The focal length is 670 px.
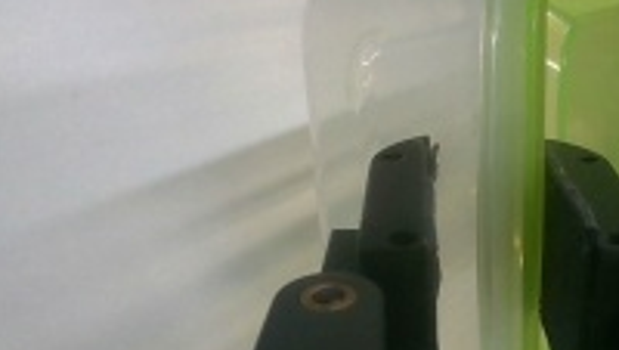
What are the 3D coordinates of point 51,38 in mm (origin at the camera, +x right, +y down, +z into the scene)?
(-54, -29, 160)

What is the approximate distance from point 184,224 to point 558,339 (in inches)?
3.81

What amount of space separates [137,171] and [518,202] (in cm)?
9.3

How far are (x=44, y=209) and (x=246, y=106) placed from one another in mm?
60

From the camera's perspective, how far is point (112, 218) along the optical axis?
0.15 meters

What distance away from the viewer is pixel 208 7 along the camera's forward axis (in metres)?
0.19

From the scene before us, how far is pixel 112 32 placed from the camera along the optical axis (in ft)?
0.56

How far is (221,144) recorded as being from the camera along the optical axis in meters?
0.18

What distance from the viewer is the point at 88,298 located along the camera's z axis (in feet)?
0.47

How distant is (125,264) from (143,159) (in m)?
0.03

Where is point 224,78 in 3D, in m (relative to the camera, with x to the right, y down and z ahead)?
(-0.021, -0.025, 0.186)

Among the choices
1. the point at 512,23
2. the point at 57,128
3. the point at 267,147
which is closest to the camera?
the point at 512,23

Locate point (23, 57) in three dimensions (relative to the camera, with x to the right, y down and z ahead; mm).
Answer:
(-58, -24, 154)

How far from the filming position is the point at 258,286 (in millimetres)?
167

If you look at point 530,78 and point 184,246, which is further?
point 184,246

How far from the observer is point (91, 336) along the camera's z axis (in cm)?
14.0

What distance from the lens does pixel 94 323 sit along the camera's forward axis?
0.463 feet

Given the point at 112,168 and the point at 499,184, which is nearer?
the point at 499,184

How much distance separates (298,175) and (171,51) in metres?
0.04

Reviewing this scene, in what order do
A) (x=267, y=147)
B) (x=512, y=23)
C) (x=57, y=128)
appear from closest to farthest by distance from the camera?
(x=512, y=23)
(x=57, y=128)
(x=267, y=147)

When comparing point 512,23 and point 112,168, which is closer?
point 512,23

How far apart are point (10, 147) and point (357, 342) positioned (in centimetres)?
10.3

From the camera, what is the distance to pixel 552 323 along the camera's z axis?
0.304 feet
